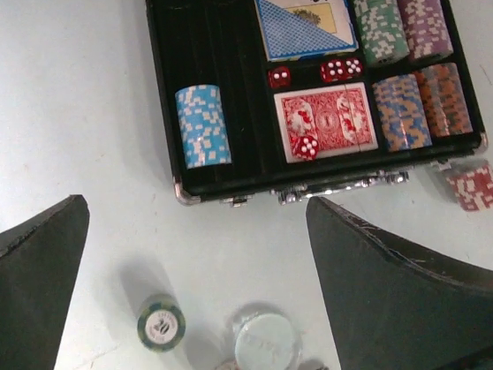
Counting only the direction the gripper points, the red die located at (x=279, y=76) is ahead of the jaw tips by 20 cm.
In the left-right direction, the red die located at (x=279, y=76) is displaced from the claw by 8 cm to the right.
